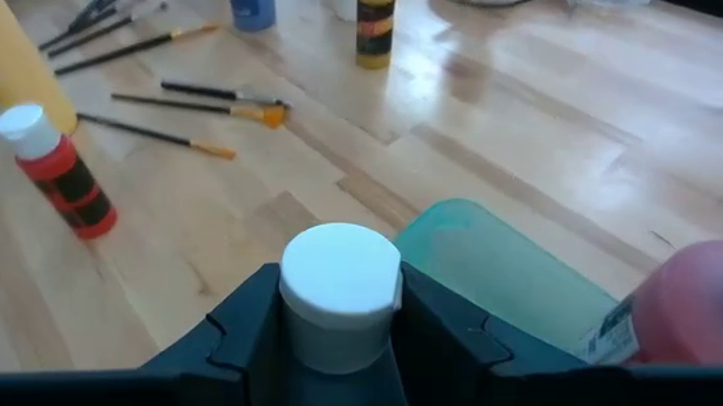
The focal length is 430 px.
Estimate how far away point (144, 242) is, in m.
0.30
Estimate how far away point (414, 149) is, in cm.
33.5
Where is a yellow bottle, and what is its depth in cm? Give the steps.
Pixel: (371, 8)
Edge pixels: (358, 24), (393, 25)
Apparent size = sqrt((393 - 358)^2 + (25 - 24)^2) = 35 px
Real size: about 3.1 cm
Depth = focal length * real size / apparent size = 430 * 3.1 / 35 = 38.1 cm
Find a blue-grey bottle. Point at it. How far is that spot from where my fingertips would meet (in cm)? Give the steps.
Where the fingertips would meet: at (344, 285), depth: about 10.9 cm
Blue-grey bottle: at (251, 1), depth: about 44.3 cm
Ahead = object depth - fingertip depth = 44.3 - 10.9 = 33.4 cm
Right of the fingertips: about -6.5 cm
Down from the fingertips: about -23.9 cm
Distance = sqrt(ahead^2 + right^2 + down^2) = sqrt(33.4^2 + (-6.5)^2 + (-23.9)^2) = 41.6 cm
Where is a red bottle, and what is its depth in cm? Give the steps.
Pixel: (48, 161)
Edge pixels: (9, 110), (108, 229)
Apparent size = sqrt((108 - 9)^2 + (229 - 110)^2) = 155 px
Real size: about 10.0 cm
Depth = focal length * real size / apparent size = 430 * 10.0 / 155 = 27.7 cm
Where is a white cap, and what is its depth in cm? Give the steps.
Pixel: (25, 128)
Edge pixels: (10, 108), (46, 153)
Apparent size = sqrt((46 - 10)^2 + (153 - 108)^2) = 58 px
Real size: about 3.2 cm
Depth = focal length * real size / apparent size = 430 * 3.2 / 58 = 23.7 cm
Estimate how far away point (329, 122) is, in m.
0.36
